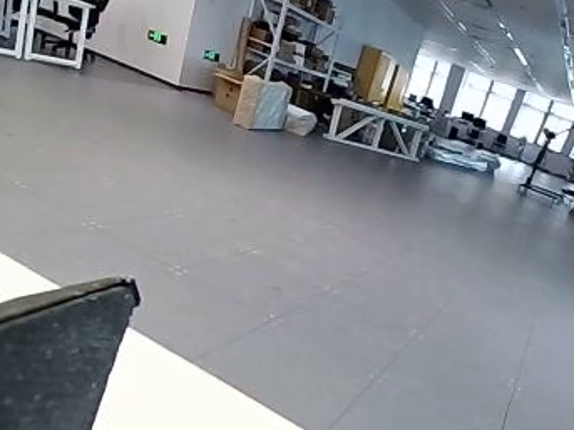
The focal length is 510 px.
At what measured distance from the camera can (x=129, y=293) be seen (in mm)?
108

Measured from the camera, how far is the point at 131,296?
0.11 metres

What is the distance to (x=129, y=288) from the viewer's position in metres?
0.11

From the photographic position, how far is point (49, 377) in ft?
0.25
